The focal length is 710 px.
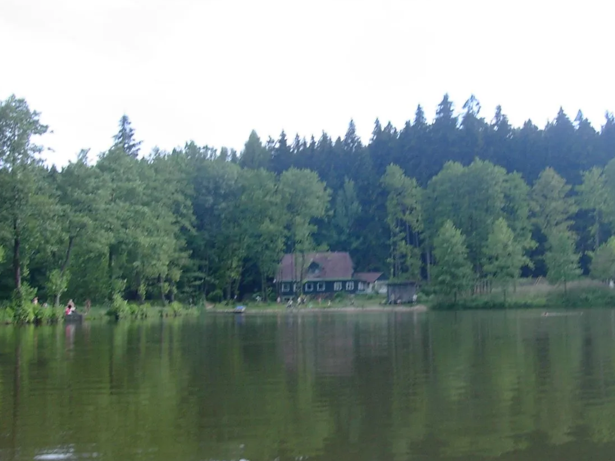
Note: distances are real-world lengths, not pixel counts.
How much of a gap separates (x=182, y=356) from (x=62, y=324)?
22.9m

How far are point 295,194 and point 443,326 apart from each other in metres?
40.9

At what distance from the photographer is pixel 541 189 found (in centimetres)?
7514

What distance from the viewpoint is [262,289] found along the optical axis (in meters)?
79.3

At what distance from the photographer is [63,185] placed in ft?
165

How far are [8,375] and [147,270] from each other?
41.2 metres

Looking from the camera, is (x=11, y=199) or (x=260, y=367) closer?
(x=260, y=367)

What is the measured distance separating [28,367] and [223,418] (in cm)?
926

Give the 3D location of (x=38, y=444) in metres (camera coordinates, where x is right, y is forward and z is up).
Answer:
(-3.66, 9.70, -2.91)

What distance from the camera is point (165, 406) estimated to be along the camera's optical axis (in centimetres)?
1240

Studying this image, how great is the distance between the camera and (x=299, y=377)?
16.2 m

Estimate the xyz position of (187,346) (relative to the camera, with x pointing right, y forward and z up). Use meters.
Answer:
(-4.23, 25.08, -4.10)

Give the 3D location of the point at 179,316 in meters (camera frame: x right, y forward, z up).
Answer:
(-9.76, 54.27, -6.59)

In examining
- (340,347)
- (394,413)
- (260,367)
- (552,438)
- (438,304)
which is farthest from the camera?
(438,304)

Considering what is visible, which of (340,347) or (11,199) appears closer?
(340,347)

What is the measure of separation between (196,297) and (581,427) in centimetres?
6483

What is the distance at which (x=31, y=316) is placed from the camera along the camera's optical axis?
40.9 metres

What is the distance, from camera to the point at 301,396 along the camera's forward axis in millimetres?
13353

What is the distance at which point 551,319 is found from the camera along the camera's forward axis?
1577 inches

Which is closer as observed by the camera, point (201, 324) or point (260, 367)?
point (260, 367)

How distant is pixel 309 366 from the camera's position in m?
18.2

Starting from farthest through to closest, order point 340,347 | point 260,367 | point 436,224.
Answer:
point 436,224 → point 340,347 → point 260,367

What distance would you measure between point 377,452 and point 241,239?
221 ft
